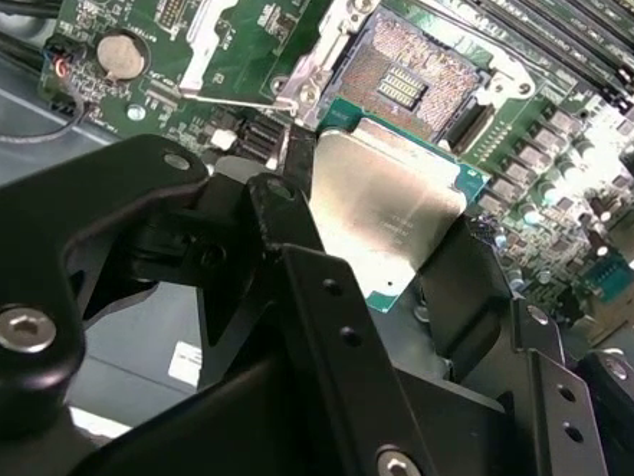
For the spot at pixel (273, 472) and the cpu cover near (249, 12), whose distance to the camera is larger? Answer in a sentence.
Checking the spot at pixel (273, 472) against the cpu cover near (249, 12), the farther from the camera turns out to be the cpu cover near (249, 12).
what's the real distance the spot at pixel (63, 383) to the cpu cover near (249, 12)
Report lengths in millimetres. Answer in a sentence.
Taking depth into account, the spot at pixel (63, 383) and the cpu cover near (249, 12) are 209 mm apart.
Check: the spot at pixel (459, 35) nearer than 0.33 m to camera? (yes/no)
Yes.
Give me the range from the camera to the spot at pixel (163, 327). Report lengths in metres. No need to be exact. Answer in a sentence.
The distance between the lens and the spot at pixel (163, 327) is 0.21 m.
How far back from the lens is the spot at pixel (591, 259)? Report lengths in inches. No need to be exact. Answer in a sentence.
Seen from the camera, the spot at pixel (591, 259) lies at a depth of 12 in.
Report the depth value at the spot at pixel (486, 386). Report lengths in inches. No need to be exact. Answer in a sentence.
The distance between the lens and the spot at pixel (486, 386) is 4 in.
